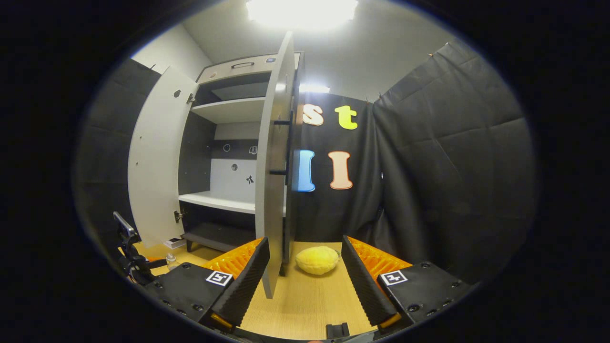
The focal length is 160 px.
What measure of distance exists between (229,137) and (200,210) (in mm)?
528

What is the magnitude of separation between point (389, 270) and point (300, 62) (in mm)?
708

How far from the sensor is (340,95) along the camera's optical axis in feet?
3.828

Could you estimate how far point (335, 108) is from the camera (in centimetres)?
111.8

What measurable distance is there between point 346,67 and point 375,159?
5.430 ft

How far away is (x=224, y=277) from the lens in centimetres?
6.1

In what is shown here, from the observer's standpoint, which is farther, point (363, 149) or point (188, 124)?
point (363, 149)

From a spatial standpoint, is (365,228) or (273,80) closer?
(273,80)

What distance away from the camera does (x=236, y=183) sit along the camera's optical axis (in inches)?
32.41

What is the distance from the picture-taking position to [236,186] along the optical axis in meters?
0.825

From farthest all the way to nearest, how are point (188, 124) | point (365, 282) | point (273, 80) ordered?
point (188, 124), point (273, 80), point (365, 282)

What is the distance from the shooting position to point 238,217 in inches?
31.61

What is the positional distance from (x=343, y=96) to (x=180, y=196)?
4.771 ft

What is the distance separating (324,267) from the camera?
531 millimetres

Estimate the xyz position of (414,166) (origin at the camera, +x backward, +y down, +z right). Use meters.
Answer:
(-0.714, -0.054, 0.633)

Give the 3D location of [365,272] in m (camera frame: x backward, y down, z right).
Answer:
(-0.077, 0.076, 0.041)

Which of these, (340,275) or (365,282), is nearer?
(365,282)

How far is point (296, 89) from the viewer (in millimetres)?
445

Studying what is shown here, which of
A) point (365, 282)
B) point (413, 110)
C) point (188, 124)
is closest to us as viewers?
point (365, 282)

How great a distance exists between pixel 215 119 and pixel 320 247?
0.930 m

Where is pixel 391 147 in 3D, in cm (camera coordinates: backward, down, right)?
(-93.8, -21.7, 61.3)

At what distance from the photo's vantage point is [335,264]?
562 millimetres

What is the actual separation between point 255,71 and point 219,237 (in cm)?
90.5
